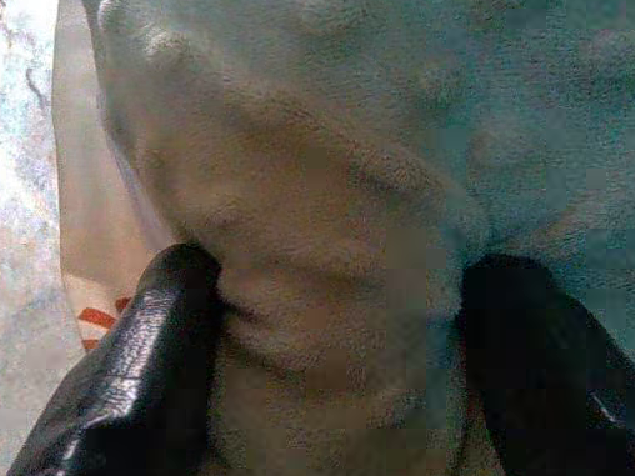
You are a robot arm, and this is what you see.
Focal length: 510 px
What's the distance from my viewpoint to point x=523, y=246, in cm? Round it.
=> 9cm
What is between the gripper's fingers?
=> soft, fuzzy fabric
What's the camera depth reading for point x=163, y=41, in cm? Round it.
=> 8cm
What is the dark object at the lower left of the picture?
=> a gripper finger
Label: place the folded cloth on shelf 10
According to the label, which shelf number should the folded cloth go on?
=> 10
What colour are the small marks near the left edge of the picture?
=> orange-red
